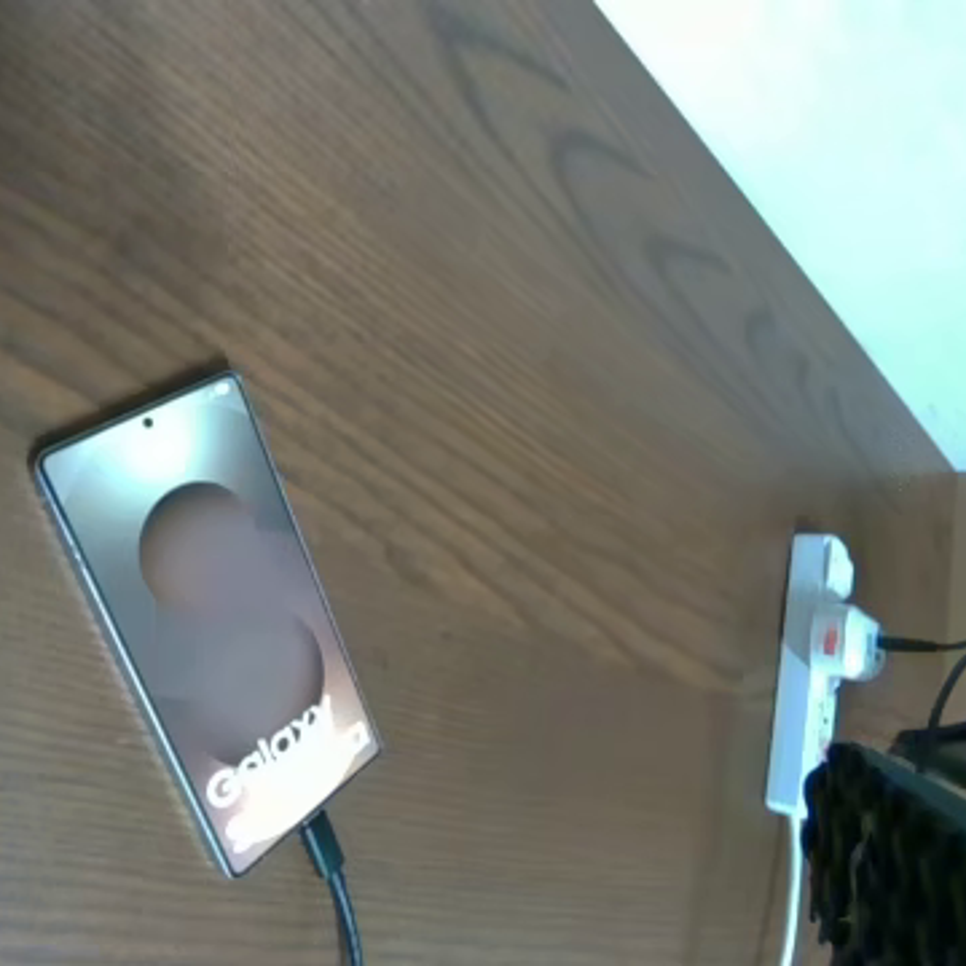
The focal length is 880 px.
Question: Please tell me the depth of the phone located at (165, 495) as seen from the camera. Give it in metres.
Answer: 0.283m.

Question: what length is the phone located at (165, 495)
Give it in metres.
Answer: 0.158m.

